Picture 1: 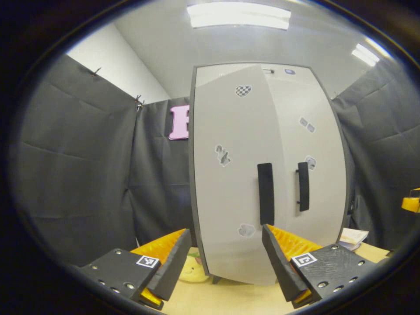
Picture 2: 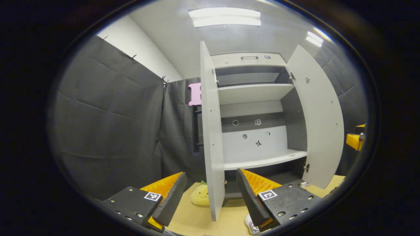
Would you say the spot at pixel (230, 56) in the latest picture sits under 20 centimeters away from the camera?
no
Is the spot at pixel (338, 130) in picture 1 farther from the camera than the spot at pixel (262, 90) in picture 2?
no
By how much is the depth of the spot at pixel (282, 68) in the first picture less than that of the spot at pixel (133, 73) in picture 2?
42.6 centimeters
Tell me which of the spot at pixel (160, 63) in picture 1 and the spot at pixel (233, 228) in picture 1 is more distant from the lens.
the spot at pixel (160, 63) in picture 1
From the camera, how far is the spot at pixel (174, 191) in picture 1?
approximately 108.4 centimeters
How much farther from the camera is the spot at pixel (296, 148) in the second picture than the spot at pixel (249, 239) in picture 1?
11.4 centimeters
